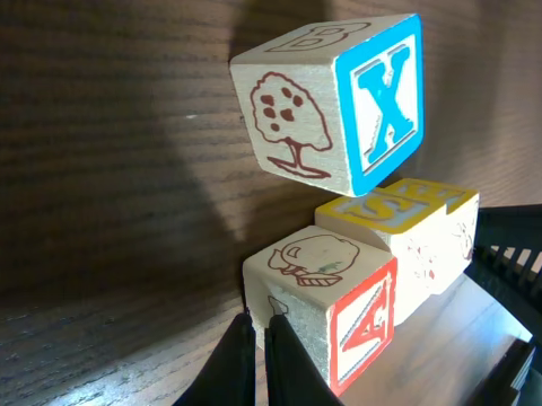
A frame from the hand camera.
Operator: Report the depth value at the spot at x=391, y=106. I need it in m. No need to be exact.
Robot: 0.08 m
Operator: I'm trying to tell which is farther from the camera, the spot at x=381, y=98 or the spot at x=494, y=160.
Robot: The spot at x=494, y=160
Operator: Tell me the distance between the camera and the spot at x=108, y=18. I need it in m. No need to be exact.
Robot: 0.06 m
Operator: Does the gap between the lens and the block @ x=363, y=327 exceed 0.043 m?
Robot: Yep
Operator: Determine the distance from the spot at x=391, y=106 to the block @ x=363, y=327. I need it in m. No need to be exact.
Robot: 0.05 m
Operator: Checking: how far is the spot at x=331, y=285 from my camera right now in m? No need to be exact.
Robot: 0.09 m
